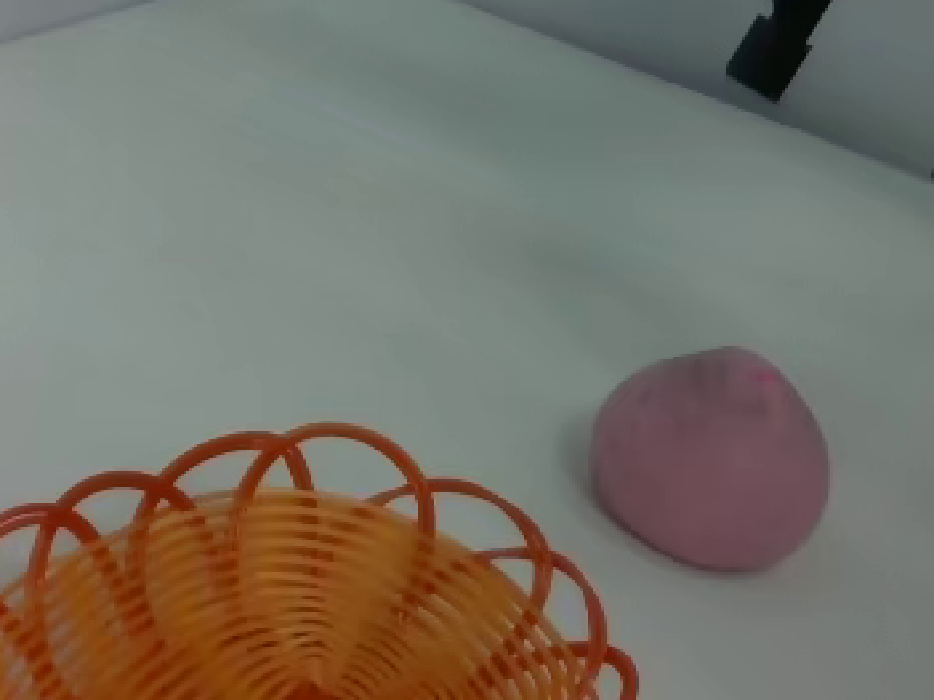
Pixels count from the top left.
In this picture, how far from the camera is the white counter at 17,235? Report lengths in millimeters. ~507 mm
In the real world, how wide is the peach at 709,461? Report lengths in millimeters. ~62 mm
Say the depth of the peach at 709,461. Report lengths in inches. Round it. ~17 in
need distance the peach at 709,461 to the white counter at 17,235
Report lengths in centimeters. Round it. ~22 cm
